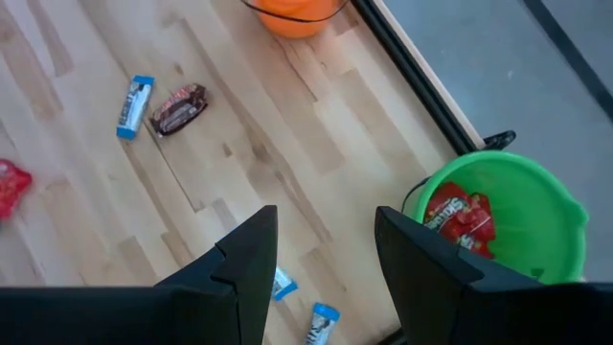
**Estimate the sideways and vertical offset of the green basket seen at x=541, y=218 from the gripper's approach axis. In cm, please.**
24.4 cm to the right, 11.0 cm down

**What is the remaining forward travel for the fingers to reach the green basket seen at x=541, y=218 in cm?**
19.6 cm

